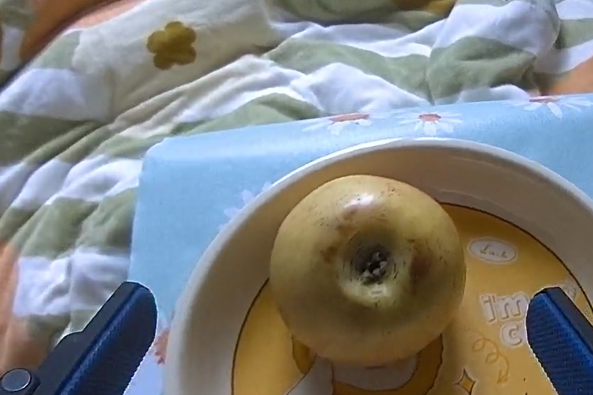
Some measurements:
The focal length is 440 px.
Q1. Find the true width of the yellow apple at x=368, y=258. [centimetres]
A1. 6.6 cm

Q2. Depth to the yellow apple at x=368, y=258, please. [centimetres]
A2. 13.6 cm

